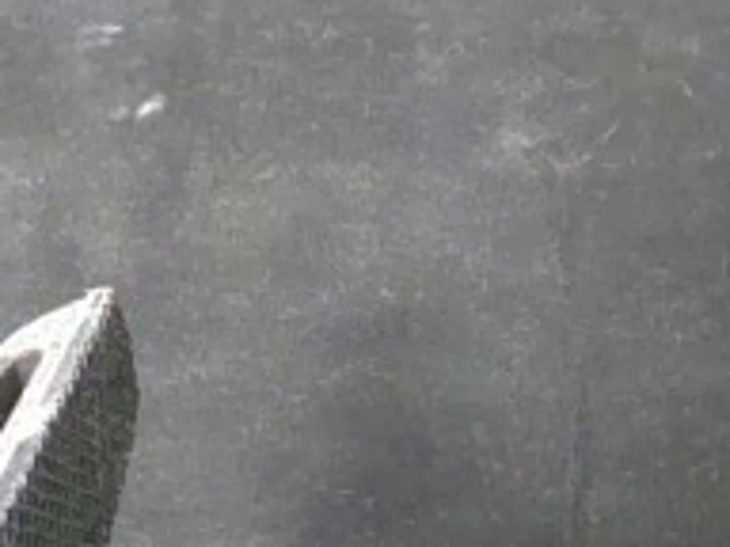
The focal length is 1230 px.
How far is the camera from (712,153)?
0.217 meters

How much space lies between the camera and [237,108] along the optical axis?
0.748 ft

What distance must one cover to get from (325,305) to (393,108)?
0.136 ft

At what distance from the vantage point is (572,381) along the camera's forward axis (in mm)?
198

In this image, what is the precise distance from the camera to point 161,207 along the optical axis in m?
0.219

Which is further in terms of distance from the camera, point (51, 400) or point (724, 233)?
point (724, 233)

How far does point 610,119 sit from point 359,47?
4.9cm

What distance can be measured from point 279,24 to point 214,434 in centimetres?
8.2

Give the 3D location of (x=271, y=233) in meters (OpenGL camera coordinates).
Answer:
(-0.015, 0.007, -0.215)

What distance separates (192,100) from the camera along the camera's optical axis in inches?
9.04

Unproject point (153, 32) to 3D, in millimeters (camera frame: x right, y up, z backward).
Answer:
(-38, 45, -237)

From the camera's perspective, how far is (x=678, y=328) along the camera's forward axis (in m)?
0.201

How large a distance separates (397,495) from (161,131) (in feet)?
0.265

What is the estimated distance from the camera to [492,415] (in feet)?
0.644

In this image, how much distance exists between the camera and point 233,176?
221 millimetres

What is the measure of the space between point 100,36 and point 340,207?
0.059 m

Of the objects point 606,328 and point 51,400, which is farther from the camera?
point 606,328

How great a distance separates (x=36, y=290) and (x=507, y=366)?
80 mm

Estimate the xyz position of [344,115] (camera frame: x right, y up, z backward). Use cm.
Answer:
(-0.3, 2.8, -22.6)

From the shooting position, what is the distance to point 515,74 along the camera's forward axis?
228 mm
